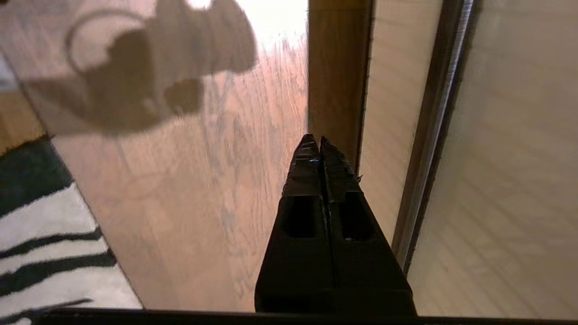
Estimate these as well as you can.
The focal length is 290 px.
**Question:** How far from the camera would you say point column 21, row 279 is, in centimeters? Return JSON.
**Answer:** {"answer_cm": 53.4}

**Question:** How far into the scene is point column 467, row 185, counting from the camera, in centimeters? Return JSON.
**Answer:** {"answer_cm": 19.8}

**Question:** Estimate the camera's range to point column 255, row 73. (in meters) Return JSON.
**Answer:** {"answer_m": 0.439}

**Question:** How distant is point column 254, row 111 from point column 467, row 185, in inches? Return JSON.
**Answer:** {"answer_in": 13.4}

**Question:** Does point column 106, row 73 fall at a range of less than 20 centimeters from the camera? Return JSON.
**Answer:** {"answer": false}

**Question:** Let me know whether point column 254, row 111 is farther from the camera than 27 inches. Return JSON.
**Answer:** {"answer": false}

